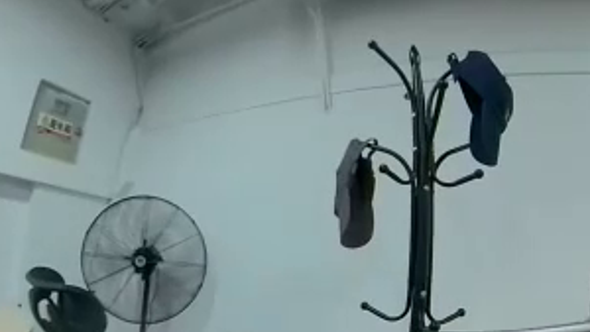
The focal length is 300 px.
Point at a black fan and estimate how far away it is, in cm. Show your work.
Position in the image: (142, 248)
Opposite edges: (100, 213), (188, 306)
Apparent span = √((188 - 100)² + (306 - 213)²) = 128 px
Real span ≈ 80.8 cm
Depth = focal length · real span / apparent span = 300 · 80.8 / 128 = 189.4 cm
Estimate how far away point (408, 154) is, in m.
1.57
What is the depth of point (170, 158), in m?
2.37
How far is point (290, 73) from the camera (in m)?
2.06
